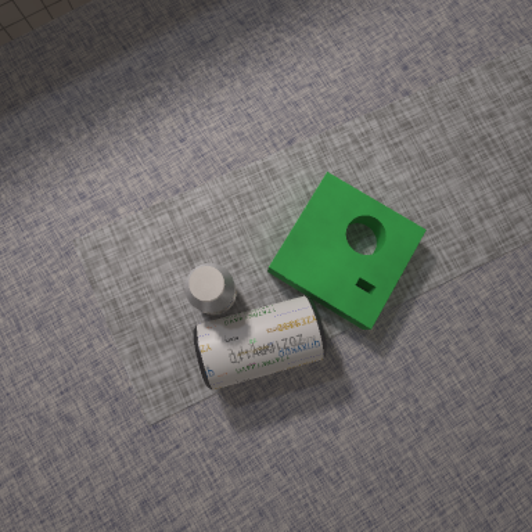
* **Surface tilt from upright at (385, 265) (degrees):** 90
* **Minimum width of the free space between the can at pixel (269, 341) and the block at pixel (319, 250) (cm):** 0.6
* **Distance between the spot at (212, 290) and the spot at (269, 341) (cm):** 7.8
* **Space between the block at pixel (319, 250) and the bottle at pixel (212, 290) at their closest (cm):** 3.9
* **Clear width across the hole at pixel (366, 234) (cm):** 4.3
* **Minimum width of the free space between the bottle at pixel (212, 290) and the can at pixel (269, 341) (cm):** 0.5
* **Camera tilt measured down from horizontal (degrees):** 81
